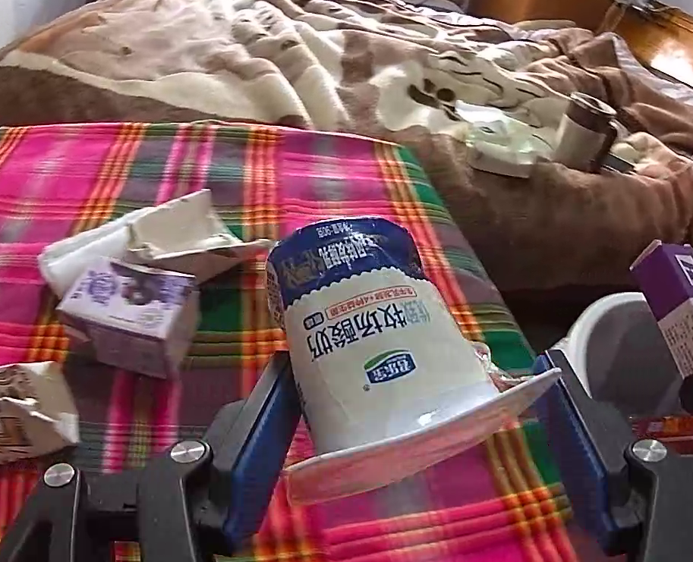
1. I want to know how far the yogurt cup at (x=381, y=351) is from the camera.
10.0 cm
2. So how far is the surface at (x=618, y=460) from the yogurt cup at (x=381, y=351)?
5.3 cm
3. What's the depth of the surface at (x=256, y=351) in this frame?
27.2 cm
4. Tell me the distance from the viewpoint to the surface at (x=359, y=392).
9.6 cm
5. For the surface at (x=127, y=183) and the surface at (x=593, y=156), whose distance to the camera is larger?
the surface at (x=593, y=156)
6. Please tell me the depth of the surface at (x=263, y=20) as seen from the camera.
99.9 cm
